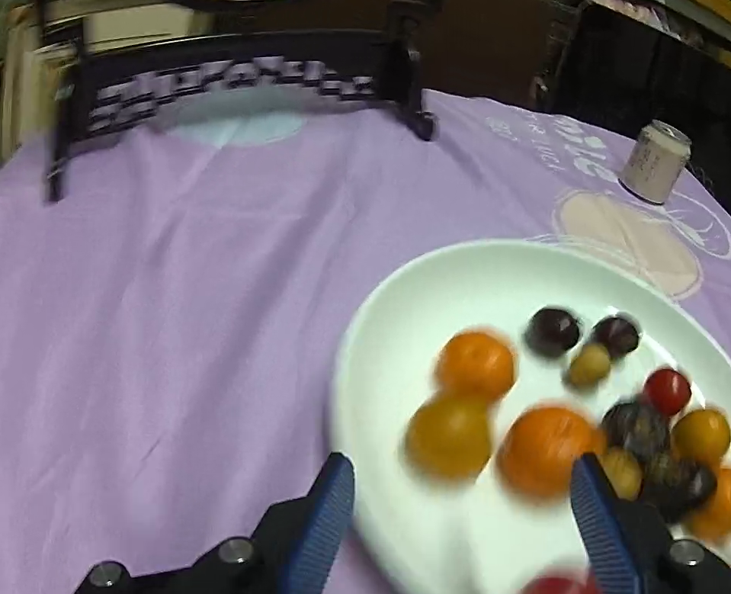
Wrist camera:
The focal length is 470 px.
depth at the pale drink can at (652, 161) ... 17.3 inches
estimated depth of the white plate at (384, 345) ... 8.9 inches
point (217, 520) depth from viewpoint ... 6.6 inches
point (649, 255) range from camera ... 14.6 inches
